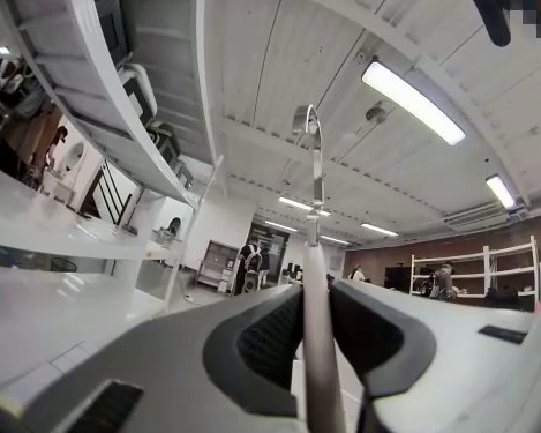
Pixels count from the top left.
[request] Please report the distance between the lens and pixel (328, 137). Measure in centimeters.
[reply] 200.1 cm
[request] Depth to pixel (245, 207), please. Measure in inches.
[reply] 174.4 in
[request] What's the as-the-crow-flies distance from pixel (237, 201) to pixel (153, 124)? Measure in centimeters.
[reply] 363.0 cm
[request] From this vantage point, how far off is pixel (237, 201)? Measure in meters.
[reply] 4.410 m
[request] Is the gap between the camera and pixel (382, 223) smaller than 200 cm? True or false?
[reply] False
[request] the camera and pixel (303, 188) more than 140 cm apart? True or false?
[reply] True
